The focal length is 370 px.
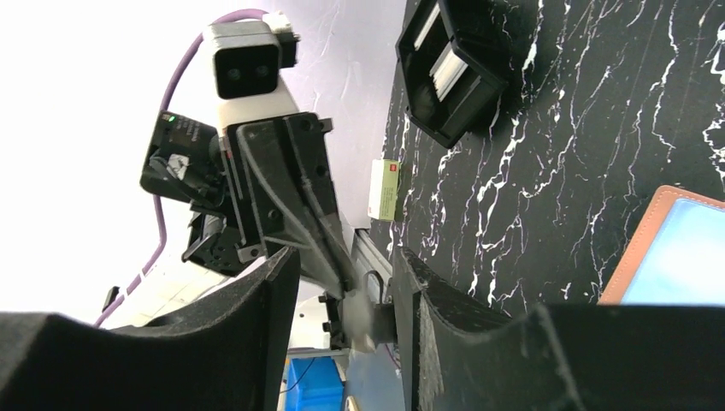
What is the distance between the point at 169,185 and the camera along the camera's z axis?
302mm

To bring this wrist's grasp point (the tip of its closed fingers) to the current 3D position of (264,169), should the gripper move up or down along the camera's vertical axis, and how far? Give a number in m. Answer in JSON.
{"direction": "up", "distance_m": 0.042}

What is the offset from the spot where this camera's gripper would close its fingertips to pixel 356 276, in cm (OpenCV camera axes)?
(0.4, 2.1, 6.0)

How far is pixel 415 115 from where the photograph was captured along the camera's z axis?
1.600 ft

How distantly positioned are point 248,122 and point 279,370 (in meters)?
0.170

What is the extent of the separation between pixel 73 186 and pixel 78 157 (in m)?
0.056

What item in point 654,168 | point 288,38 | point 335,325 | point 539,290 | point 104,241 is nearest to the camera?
point 288,38

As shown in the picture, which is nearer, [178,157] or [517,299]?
[178,157]

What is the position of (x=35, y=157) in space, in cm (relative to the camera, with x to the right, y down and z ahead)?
(-57.9, -9.1, 64.8)

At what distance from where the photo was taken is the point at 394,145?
2.373ft

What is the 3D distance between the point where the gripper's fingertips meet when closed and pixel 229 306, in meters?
0.070

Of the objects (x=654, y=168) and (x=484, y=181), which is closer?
(x=654, y=168)

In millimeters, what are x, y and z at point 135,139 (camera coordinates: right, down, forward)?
(-424, -131, 685)

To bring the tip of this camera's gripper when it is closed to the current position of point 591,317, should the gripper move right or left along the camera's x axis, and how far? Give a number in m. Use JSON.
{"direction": "right", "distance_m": 0.029}

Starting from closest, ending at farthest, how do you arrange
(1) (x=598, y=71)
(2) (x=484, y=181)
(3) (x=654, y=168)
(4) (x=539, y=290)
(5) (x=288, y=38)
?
(5) (x=288, y=38), (3) (x=654, y=168), (1) (x=598, y=71), (4) (x=539, y=290), (2) (x=484, y=181)

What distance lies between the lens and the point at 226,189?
33.5 centimetres

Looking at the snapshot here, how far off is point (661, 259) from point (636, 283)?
0.023 meters

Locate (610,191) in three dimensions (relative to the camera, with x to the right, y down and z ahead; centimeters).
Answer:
(20.2, -1.5, 30.0)

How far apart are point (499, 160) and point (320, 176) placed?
0.885ft

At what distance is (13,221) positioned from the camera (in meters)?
0.668

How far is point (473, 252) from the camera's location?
1.527 ft

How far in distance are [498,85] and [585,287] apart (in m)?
0.218

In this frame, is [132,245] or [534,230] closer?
[534,230]

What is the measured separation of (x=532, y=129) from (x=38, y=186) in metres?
0.812

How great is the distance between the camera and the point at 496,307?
0.418 m

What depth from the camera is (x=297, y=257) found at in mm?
140

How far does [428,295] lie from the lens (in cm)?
9.0
